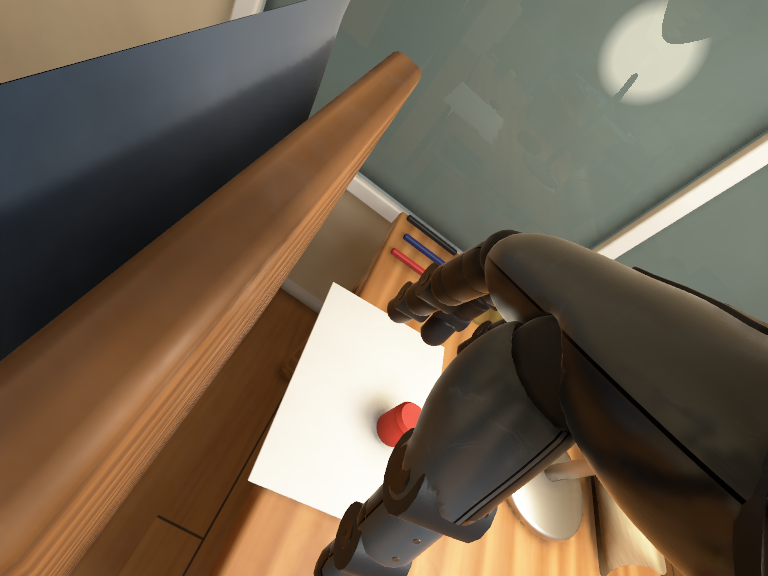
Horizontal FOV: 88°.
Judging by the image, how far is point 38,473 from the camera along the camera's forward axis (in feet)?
0.34

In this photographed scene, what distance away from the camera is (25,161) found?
146 millimetres

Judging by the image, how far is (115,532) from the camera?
2.849 ft

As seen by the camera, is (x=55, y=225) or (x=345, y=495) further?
(x=345, y=495)

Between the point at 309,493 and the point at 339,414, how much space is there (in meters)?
0.10

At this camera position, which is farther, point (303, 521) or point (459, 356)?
point (303, 521)

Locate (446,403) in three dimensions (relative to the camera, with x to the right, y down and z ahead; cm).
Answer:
(1.4, 2.6, 9.1)

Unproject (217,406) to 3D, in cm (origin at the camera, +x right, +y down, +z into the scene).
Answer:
(-46.9, 33.4, 111.8)

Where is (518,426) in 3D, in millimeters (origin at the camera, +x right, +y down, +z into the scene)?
(27, 28, 81)

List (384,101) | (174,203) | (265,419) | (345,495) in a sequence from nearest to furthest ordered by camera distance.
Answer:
(174,203), (384,101), (345,495), (265,419)

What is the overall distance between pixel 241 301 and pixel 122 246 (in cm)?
7.5

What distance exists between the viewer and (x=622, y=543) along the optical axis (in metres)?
0.58

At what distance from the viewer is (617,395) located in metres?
0.06

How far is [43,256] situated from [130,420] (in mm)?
95

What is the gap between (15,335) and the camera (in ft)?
0.59

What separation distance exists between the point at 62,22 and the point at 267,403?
1.15 m

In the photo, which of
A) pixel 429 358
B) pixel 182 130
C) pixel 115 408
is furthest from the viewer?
pixel 429 358

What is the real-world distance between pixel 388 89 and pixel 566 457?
2.080 feet

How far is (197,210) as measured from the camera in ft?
0.58

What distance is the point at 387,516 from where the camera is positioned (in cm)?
10.6

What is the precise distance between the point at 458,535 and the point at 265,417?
1179mm

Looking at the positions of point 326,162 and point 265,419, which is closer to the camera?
point 326,162

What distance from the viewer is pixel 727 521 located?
0.159ft
